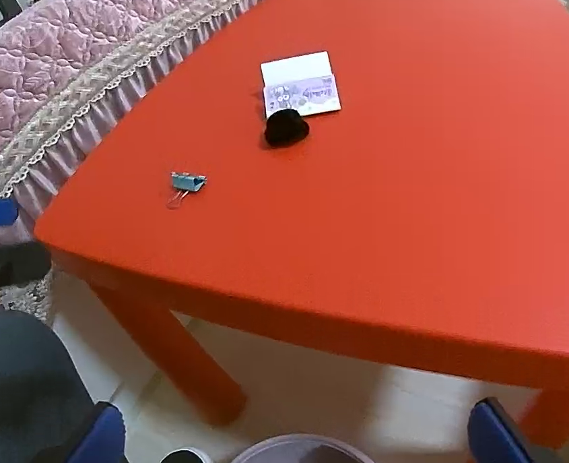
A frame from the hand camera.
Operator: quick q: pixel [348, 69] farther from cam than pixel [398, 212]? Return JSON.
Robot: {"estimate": true}
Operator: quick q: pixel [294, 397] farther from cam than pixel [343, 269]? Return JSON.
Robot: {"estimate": true}
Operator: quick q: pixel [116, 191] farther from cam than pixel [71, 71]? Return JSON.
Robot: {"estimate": false}
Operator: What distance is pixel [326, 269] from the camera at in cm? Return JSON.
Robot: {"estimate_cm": 23.6}
